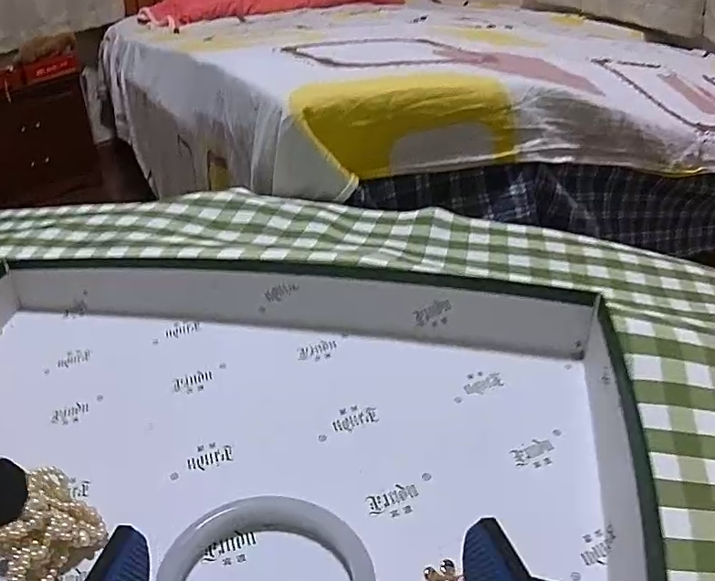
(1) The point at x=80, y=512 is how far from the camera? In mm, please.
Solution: 167 millimeters.
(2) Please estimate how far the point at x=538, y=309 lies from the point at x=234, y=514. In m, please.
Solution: 0.159 meters.
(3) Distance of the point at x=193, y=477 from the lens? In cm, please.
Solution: 19.7 centimeters.
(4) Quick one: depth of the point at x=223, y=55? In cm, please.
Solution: 67.3 centimeters.
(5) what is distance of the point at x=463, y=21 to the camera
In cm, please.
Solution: 121.2 centimeters.
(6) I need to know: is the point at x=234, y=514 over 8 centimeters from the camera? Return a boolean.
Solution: True
